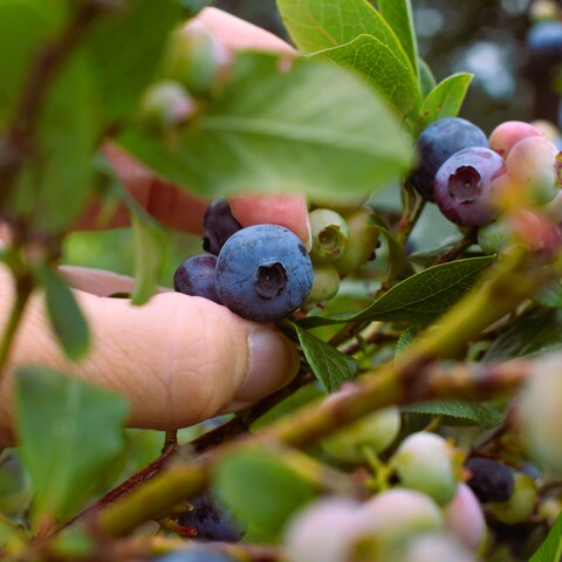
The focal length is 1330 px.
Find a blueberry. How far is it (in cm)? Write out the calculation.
Position in the image: (264, 273)
Edges: (221, 300), (305, 247)
Apparent span = sqrt((305 - 221)**2 + (300 - 247)**2) = 99 px
True span ~ 1.8 cm
Depth = focal length * true span / apparent span = 1330 * 1.8 / 99 = 24.2 cm
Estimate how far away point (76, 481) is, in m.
0.166
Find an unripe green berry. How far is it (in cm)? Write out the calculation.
Position in the image: (364, 436)
Edges: (328, 453), (399, 418)
Apparent span = sqrt((399 - 328)**2 + (453 - 418)**2) = 79 px
True span ~ 1.0 cm
Depth = focal length * true span / apparent span = 1330 * 1.0 / 79 = 16.8 cm
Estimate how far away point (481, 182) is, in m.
0.244
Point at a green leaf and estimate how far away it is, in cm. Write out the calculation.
Position in the image: (282, 135)
Edges: (123, 144), (399, 128)
Apparent span = sqrt((399 - 123)**2 + (144 - 128)**2) = 276 px
True span ~ 3.3 cm
Depth = focal length * true span / apparent span = 1330 * 3.3 / 276 = 15.9 cm
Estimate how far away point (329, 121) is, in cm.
15.9
